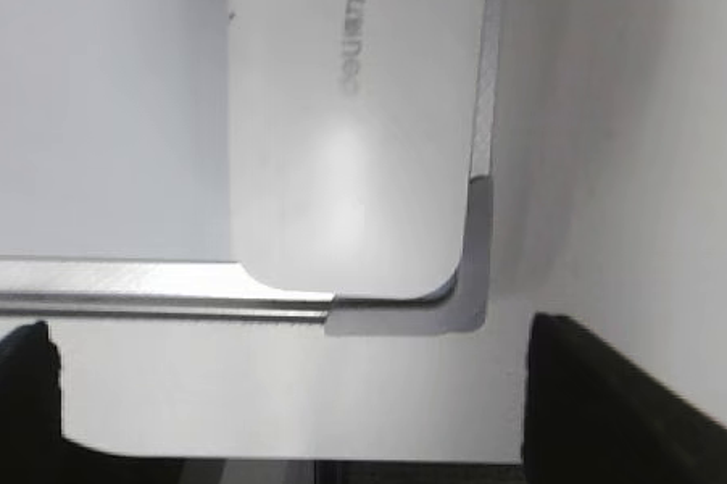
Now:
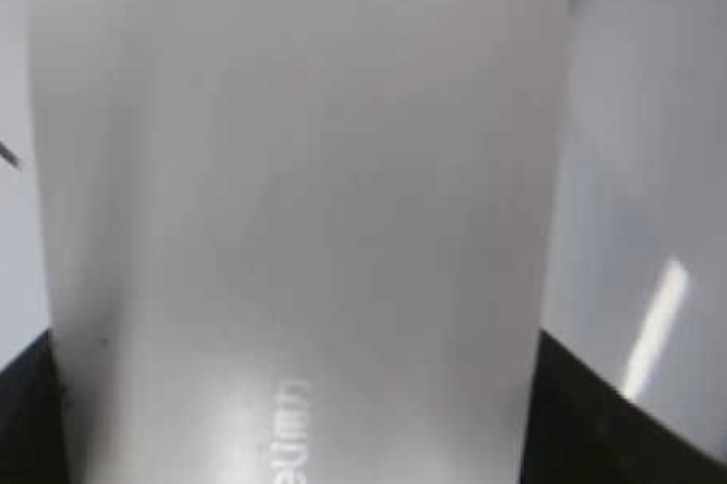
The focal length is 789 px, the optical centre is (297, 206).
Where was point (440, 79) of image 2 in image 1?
out of view
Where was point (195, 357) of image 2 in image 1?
out of view
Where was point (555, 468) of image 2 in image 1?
on the gripper
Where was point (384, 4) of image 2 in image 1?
out of view
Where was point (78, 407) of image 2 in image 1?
on the gripper
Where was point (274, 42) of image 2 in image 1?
out of view
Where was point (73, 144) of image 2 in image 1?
out of view
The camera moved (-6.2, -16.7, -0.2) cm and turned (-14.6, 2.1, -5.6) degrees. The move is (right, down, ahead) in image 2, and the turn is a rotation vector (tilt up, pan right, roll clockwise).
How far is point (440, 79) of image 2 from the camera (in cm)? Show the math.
Same point in image 1: out of view, so can't triangulate
Depth ~ 9.2 cm
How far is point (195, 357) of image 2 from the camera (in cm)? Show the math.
Same point in image 1: out of view, so can't triangulate
Depth ~ 10.3 cm
